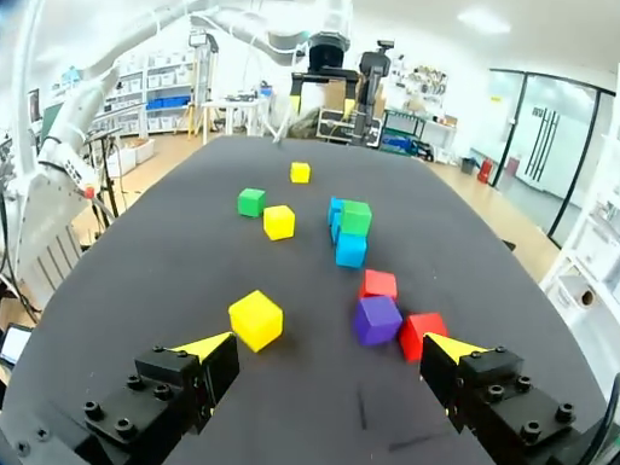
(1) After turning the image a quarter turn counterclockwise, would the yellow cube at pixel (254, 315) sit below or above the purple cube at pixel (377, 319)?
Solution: below
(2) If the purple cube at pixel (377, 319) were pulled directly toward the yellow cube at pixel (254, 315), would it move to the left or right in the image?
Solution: left
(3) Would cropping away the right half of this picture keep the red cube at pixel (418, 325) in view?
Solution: no
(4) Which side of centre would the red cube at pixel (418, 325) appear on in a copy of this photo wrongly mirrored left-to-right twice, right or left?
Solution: right
